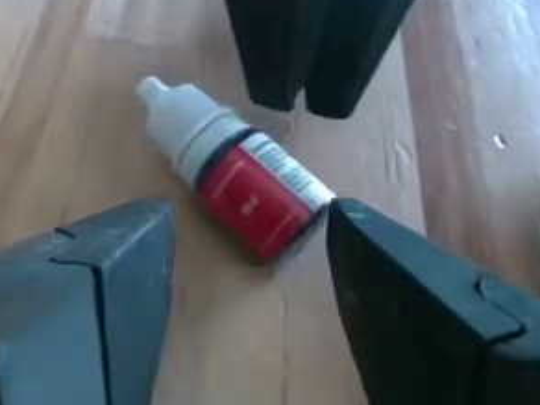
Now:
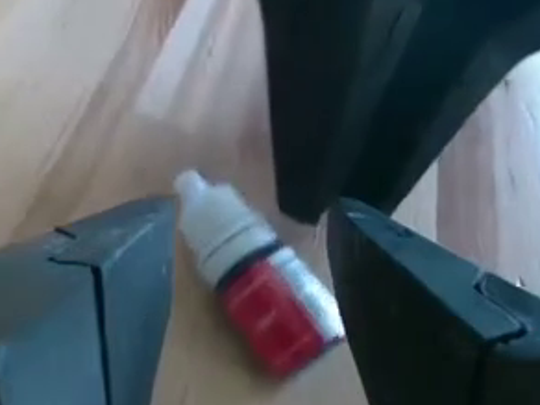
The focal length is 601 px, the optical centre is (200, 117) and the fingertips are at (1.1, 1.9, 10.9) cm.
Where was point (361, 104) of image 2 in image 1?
out of view
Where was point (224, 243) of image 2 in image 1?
[196, 137]
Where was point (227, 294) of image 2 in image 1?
[208, 186]
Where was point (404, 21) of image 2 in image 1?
out of view
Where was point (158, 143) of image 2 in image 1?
[113, 59]
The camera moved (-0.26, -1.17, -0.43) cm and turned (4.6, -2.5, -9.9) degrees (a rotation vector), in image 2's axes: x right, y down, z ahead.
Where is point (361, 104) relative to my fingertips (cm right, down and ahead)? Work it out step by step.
Match in image 1: out of view, so can't triangulate
Depth ≈ 12.4 cm
Right of the camera = (x − centre x) × depth / focal length = (361 − 200) × 12.4 / 601 = 3.3 cm
Down from the camera = (y − centre y) × depth / focal length = (104 − 117) × 12.4 / 601 = -0.3 cm
Offset = (right, down, depth) − fingertips = (3.3, -0.3, 12.4) − (1.1, 1.9, 10.9) = (2.2, -2.2, 1.5) cm
Is that point where the fingertips would close? no
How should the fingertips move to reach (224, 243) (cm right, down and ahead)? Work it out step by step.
Match in image 1: (196, 137)
Lens distortion: small
With the camera's turn undone = (196, 137) rotated by (-4.6, 2.5, 9.9) degrees = (215, 187)
Disparity in y = 187 − 243 = -56 px
Pixels from centre = 187 − 117 = 70 px
Depth = (focal length × move down − pixels from centre × move ahead) / disparity = (601 × (-1.17) − 70 × (-0.43)) / (-56) = (-703.17 − (-30.1)) / (-56) = -673.07 / (-56) = 12.0 cm
Right of the camera = (x − centre x) × depth / focal length = (224 − 200) × 12.0 / 601 = 0.5 cm
Down from the camera = (y − centre y) × depth / focal length = (243 − 117) × 12.0 / 601 = 2.5 cm
Offset = (right, down, depth) − fingertips = (0.5, 2.5, 12.0) − (1.1, 1.9, 10.9) = (-0.6, 0.6, 1.1) cm
Is that point where the fingertips would close? maybe
